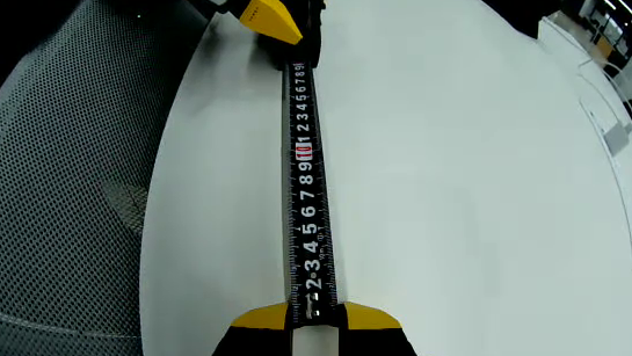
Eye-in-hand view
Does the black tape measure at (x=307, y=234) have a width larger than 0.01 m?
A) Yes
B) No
A) Yes

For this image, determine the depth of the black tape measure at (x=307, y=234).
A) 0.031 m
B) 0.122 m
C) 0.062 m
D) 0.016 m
B) 0.122 m

